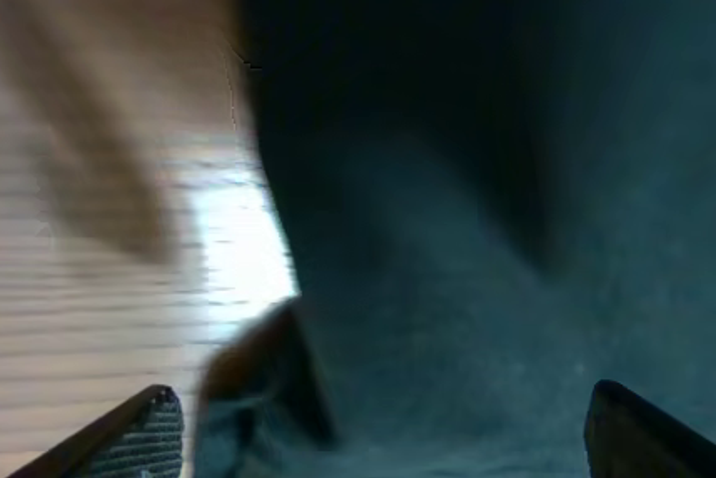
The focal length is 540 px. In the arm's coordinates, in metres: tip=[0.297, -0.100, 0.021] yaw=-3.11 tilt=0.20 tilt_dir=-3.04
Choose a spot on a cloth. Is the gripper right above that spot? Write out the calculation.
Cloth: at (578, 101)
Going straight down, the gripper lands at: (341, 308)
Gap right in the picture ≈ 0.050 m
Gap up in the picture ≈ 0.045 m
Picture right, in the arm's axes = (cos(yaw), sin(yaw)) = (cos(-3.11), sin(-3.11)) = (-1.000, -0.032)
Picture up, in the arm's axes = (-sin(yaw), cos(yaw)) = (0.032, -1.000)
Move = gap right * picture right + gap up * picture up = 0.050 * (-1.000, -0.032) + 0.045 * (0.032, -1.000) = (-0.049, -0.047) m
Target = tip + move = (0.297, -0.100) + (-0.049, -0.047) = (0.248, -0.147) m
Length of the move = sqrt((-0.049)^2 + (-0.047)^2) = 0.068 m
Lined up (within 0.02 m)? 0.068 >= 0.02, so no
